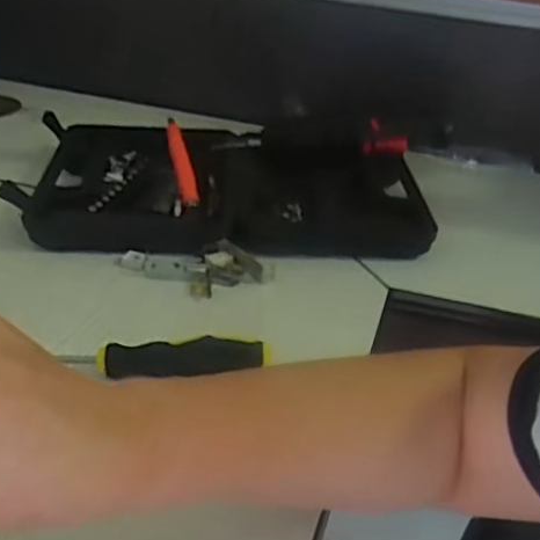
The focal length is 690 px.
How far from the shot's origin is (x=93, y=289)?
0.545 metres

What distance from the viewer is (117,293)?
0.538 meters

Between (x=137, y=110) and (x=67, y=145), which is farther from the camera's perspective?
(x=137, y=110)

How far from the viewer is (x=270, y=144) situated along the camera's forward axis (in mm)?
678

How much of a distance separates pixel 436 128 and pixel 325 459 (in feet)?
1.592

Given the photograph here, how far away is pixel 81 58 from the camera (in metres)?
0.895

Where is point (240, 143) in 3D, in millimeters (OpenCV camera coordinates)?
(-28, -124, 704)

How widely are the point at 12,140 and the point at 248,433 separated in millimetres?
587

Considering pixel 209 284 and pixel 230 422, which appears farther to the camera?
pixel 209 284

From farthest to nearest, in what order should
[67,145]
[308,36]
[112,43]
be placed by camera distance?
1. [112,43]
2. [308,36]
3. [67,145]

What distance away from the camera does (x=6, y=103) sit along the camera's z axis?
33.84 inches

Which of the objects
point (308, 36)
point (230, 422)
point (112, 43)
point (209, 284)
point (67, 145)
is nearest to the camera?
point (230, 422)

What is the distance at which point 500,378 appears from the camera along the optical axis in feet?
1.163

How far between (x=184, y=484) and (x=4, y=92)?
0.746 meters

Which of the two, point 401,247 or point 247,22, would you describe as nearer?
point 401,247

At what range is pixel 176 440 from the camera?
0.256 meters

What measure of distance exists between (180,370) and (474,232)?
0.338 meters

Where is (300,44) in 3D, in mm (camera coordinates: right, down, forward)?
(36, -247, 791)

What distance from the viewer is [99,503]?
9.10 inches

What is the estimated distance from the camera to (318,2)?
2.428 ft

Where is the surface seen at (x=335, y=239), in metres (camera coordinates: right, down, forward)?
(0.058, -0.025, 0.600)

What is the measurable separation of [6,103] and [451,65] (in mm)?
519

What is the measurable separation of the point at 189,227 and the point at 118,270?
0.220 ft
